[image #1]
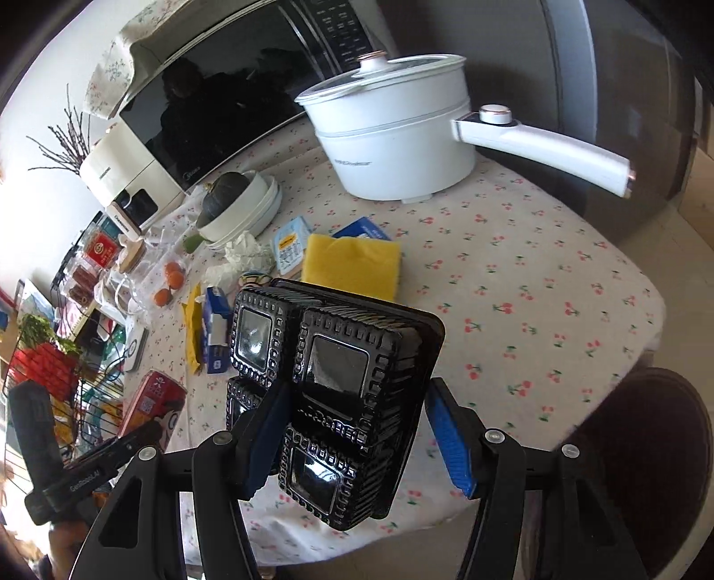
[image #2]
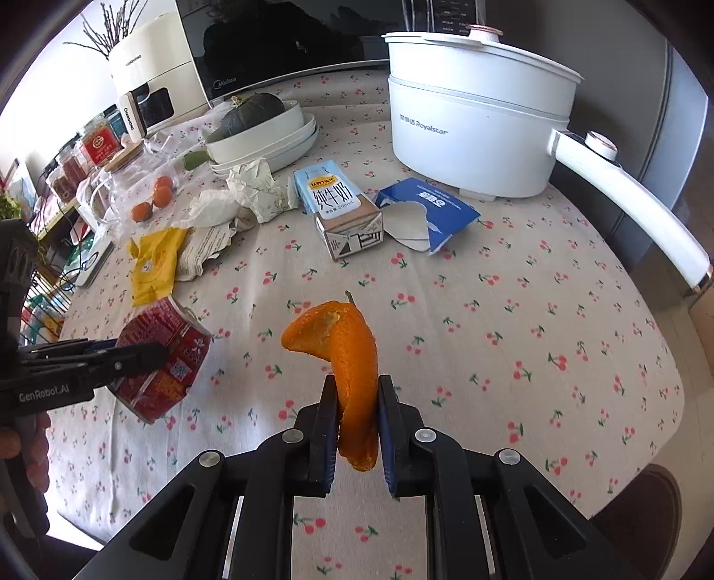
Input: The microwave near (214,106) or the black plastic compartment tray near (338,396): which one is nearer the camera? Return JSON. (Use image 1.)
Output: {"estimate": "black plastic compartment tray"}
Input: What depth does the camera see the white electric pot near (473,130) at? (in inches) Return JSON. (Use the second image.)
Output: {"estimate_in": 7.8}
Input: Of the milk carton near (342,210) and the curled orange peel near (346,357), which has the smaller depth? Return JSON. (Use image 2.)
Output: {"estimate": "curled orange peel"}
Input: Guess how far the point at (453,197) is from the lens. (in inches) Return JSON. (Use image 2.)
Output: {"estimate_in": 9.2}
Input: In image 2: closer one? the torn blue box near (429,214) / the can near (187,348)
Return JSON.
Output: {"estimate": "can"}
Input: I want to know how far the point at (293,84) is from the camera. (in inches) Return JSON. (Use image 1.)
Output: {"estimate_in": 13.7}
